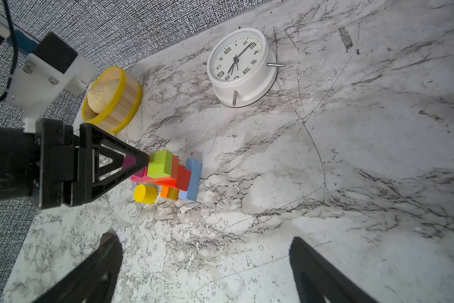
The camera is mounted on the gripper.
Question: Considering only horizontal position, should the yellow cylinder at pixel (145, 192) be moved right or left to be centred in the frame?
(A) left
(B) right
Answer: (B)

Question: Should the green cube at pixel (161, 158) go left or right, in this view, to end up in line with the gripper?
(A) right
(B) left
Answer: (A)

